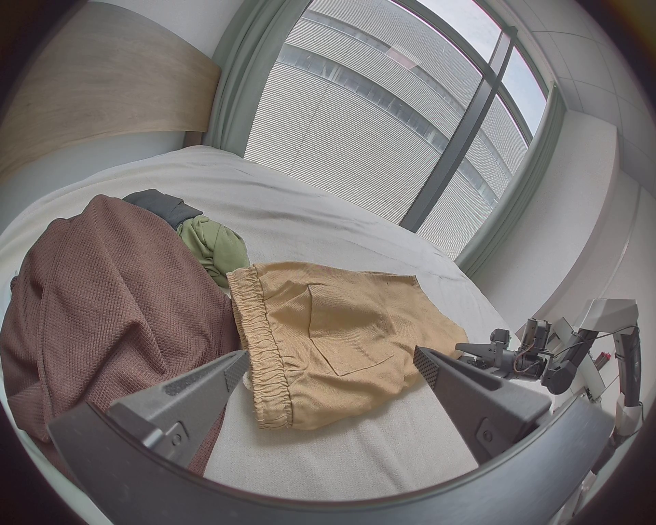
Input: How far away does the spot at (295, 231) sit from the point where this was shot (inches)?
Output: 16.7
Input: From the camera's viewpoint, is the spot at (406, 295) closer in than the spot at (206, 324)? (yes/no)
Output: No
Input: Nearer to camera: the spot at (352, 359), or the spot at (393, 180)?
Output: spot at (352, 359)
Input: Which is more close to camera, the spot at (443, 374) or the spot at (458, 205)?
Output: spot at (443, 374)
